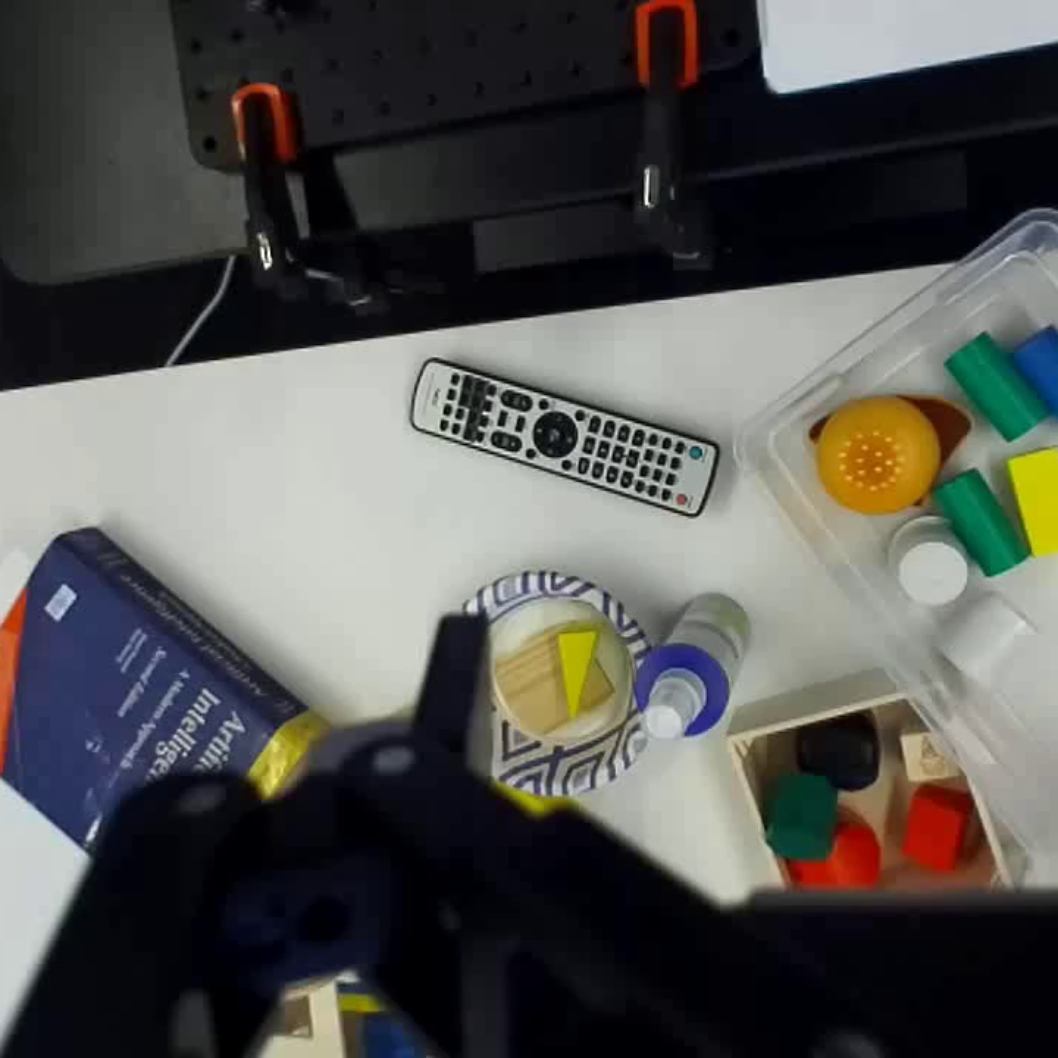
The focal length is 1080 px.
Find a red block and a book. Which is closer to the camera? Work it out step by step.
Red block: at (939, 828), depth ≈ 66.3 cm
Book: at (134, 691), depth ≈ 75.3 cm
Comparison: 66.3 < 75.3
Answer: red block
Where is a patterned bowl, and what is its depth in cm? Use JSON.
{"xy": [523, 592], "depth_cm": 70.0}
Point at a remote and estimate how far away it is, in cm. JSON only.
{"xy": [567, 435], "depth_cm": 69.5}
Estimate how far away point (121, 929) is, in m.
0.090
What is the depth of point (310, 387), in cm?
74.4
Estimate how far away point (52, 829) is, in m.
0.846
